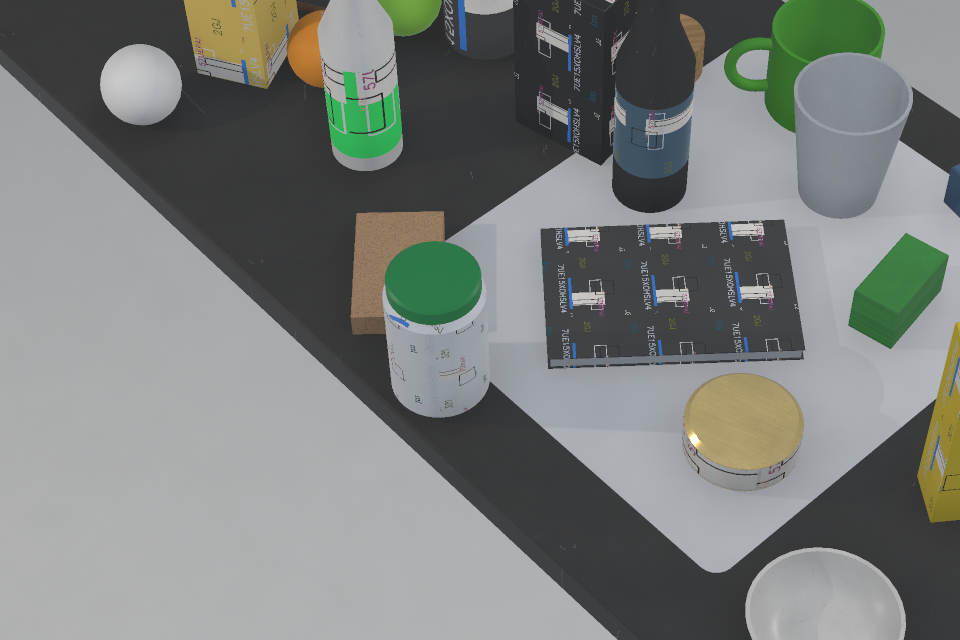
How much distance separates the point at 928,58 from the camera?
2.759 m

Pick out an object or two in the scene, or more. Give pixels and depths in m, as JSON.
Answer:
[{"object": "ball", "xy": [140, 84], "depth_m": 1.593}, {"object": "box", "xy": [898, 290], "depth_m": 1.449}]

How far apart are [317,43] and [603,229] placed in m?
0.291

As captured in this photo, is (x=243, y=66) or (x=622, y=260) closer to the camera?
(x=622, y=260)

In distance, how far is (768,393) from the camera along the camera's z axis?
1.402 m

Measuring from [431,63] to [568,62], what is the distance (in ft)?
0.602

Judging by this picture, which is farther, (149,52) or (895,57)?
(895,57)

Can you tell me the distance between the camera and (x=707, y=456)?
1.374m

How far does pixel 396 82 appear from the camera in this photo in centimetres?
155.7

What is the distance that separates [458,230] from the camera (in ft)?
5.110

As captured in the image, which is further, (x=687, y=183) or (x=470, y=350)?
(x=687, y=183)

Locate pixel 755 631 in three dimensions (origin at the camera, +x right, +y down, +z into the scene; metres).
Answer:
(0.182, 0.206, 1.298)

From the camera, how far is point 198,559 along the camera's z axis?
227.1cm

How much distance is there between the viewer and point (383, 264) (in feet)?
4.947

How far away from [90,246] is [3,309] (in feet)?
0.474

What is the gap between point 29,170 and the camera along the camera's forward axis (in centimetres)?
267.4

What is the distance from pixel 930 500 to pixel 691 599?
0.183m

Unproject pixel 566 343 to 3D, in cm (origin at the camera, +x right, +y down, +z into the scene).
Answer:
(6.5, 1.8, 146.6)
